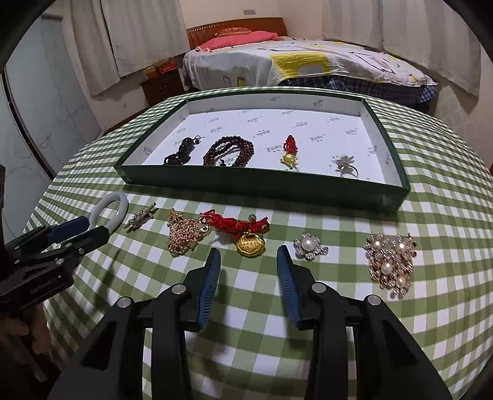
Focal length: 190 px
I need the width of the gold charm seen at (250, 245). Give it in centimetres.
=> 2.0 centimetres.
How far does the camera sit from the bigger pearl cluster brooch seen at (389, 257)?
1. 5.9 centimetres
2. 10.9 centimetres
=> 2
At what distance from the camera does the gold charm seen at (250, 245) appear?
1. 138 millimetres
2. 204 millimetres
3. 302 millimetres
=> 1
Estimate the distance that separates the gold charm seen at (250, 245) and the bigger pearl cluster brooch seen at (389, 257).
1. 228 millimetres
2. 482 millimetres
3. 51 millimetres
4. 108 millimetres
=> 4
